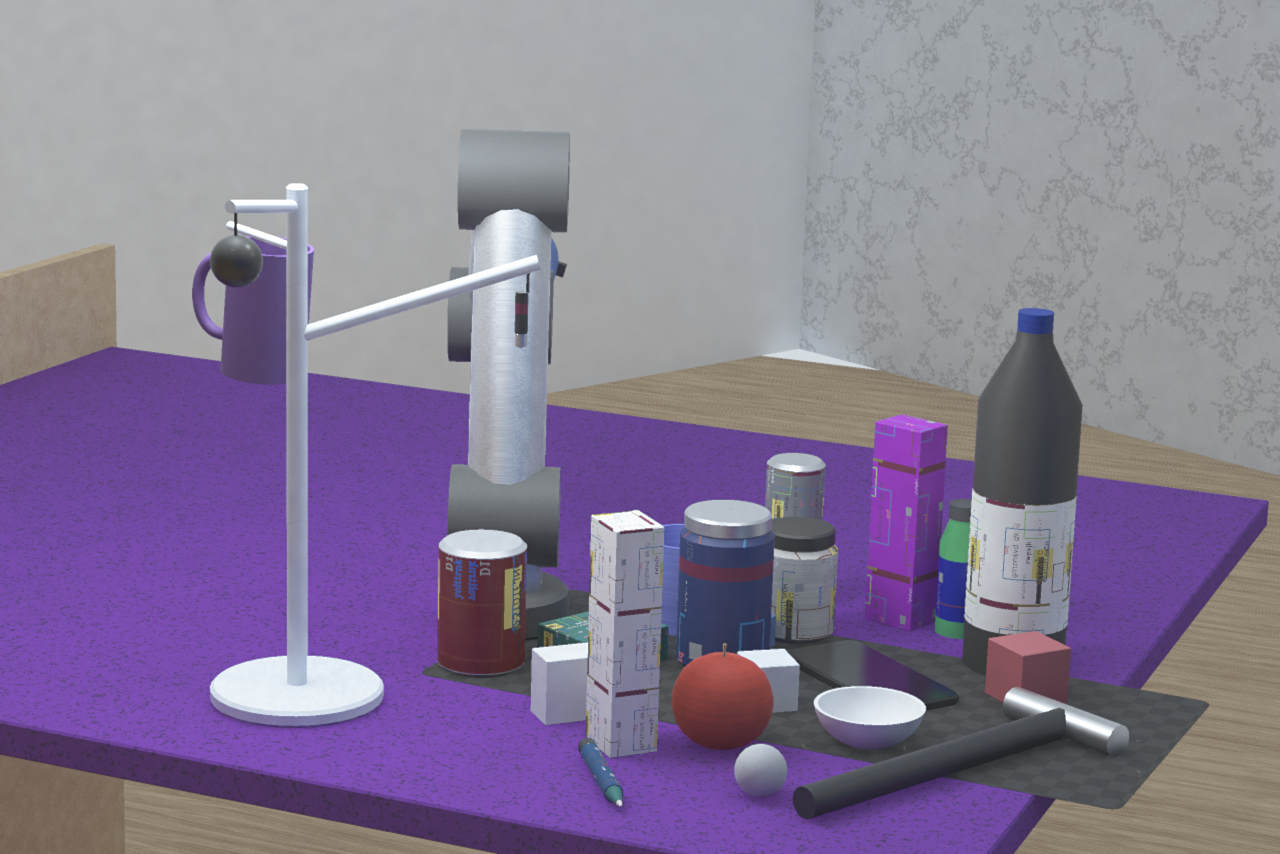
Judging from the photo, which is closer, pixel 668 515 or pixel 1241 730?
pixel 668 515

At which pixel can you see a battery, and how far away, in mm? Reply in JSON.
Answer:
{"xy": [521, 319], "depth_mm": 2247}

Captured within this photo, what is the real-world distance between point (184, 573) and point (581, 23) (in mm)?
4106

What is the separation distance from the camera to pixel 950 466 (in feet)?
10.11

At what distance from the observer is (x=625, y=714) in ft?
7.21

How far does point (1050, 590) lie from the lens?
2.40m

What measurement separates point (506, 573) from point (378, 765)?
0.24 m

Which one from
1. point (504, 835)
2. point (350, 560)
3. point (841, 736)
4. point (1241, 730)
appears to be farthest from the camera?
point (1241, 730)

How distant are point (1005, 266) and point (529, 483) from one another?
4.39 meters

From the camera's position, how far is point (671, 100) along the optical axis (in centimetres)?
682.0

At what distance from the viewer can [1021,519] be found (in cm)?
237.4

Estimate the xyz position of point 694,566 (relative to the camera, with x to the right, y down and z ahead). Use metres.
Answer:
(0.046, 0.117, 2.375)

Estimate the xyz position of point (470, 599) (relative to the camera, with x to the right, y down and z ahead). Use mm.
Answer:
(-141, 143, 2353)

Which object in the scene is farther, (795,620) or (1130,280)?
(1130,280)

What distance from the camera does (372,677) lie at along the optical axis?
2326mm

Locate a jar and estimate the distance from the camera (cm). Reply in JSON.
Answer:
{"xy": [804, 579], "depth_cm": 246.3}

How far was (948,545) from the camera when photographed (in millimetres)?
2498

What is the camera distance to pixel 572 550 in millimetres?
2737

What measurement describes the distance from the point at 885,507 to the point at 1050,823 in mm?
1834
